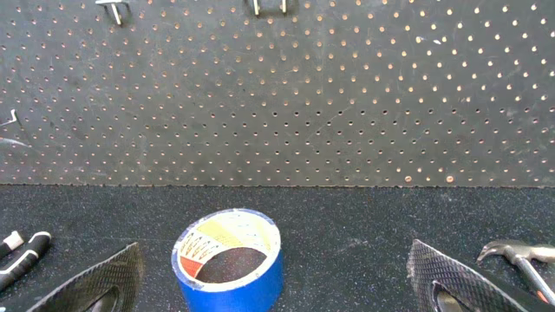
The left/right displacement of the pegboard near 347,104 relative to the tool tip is 8 cm right.
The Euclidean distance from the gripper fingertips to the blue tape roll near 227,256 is 21 cm.
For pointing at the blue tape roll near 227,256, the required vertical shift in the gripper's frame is down.
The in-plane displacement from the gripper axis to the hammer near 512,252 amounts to 22 cm right and 13 cm down.
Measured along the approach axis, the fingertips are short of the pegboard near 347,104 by 24 cm.
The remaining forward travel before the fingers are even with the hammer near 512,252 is 12 cm.
